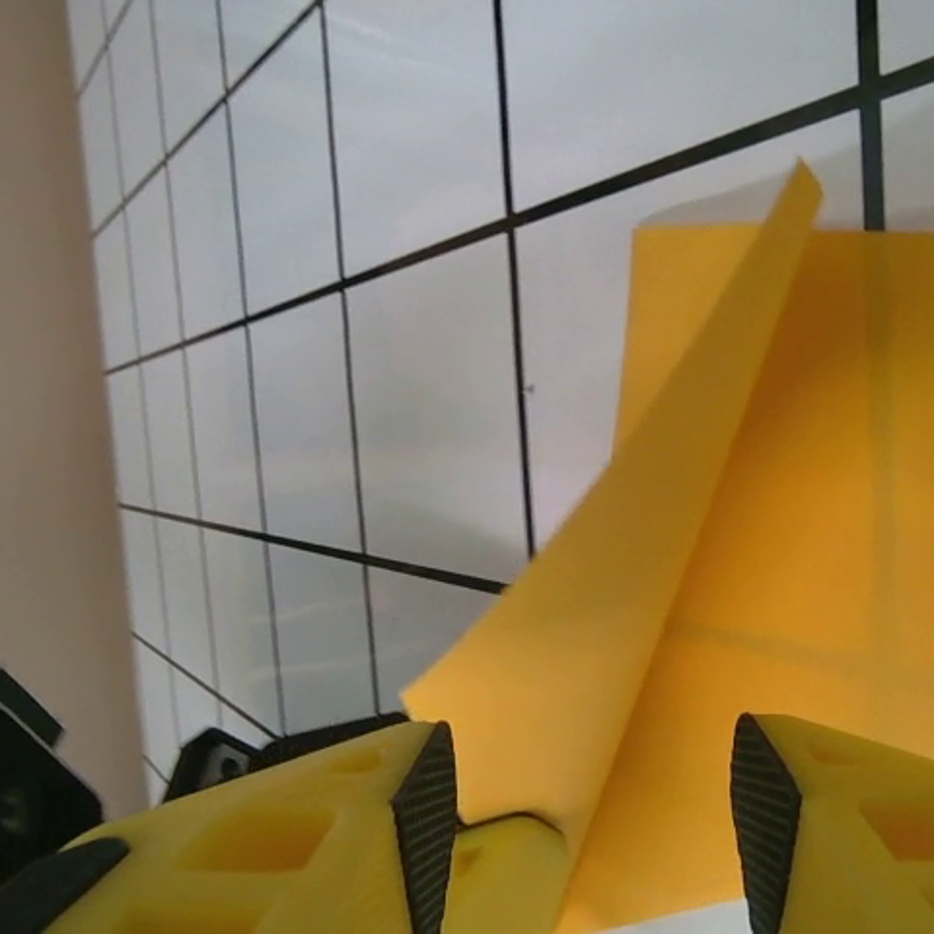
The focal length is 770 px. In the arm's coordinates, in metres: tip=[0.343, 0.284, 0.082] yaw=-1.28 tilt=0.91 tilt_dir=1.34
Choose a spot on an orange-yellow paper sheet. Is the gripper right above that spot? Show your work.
Orange-yellow paper sheet: pixel (818, 526)
Spot straight below the gripper: (874, 647)
Gap right in the image ≈ -0.011 m
Gap up in the image ≈ 0.021 m
Image right, in the arm's axes = (cos(yaw), sin(yaw)) = (cos(-1.28), sin(-1.28)) = (0.287, -0.958)
Image up, in the arm's axes = (-sin(yaw), cos(yaw)) = (0.958, 0.287)
Move = gap right * image right + gap up * image up = -0.011 * (0.287, -0.958) + 0.021 * (0.958, 0.287) = (0.017, 0.017) m
Goal = tip + move = (0.343, 0.284) + (0.017, 0.017) = (0.360, 0.301) m
Distance to move = sqrt(0.017^2 + 0.017^2) = 0.024 m
Lined up (within 0.02 m)? 0.024 >= 0.02, so no
